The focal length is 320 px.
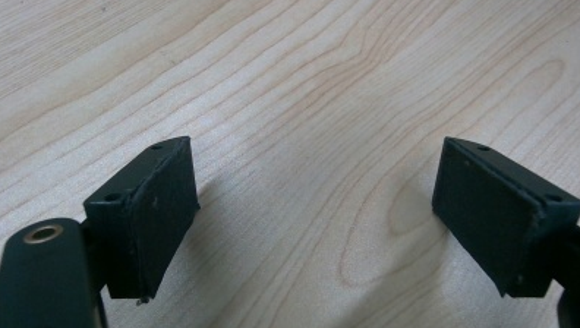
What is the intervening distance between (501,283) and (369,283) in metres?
0.035

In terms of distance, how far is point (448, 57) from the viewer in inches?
5.10

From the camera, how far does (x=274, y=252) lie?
0.322ft

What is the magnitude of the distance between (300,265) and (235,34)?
0.097m

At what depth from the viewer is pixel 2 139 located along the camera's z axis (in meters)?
0.113

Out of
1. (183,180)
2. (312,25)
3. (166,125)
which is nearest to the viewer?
(183,180)

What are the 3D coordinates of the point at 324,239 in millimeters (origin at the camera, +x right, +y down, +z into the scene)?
(11, 24, 99)

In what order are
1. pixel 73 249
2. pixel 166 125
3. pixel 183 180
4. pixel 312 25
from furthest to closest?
pixel 312 25
pixel 166 125
pixel 183 180
pixel 73 249

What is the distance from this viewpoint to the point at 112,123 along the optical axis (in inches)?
4.58

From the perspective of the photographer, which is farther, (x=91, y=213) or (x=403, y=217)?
(x=403, y=217)

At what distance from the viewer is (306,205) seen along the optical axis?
10.4 cm

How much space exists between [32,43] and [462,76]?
17.6cm

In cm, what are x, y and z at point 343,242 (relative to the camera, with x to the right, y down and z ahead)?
(1.7, 2.5, 9.9)

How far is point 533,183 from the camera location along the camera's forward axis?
64 millimetres

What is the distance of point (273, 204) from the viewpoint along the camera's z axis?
10.4 centimetres

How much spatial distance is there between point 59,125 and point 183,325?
8.5 centimetres

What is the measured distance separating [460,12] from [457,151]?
93 millimetres

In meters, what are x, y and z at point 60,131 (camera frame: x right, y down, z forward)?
(-0.083, -0.012, 0.115)

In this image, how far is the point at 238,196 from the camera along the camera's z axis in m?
0.105

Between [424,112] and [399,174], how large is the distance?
2.9cm

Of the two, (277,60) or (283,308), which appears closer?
(283,308)

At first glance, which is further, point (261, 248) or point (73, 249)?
point (261, 248)

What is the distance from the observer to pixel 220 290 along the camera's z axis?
9.3 cm
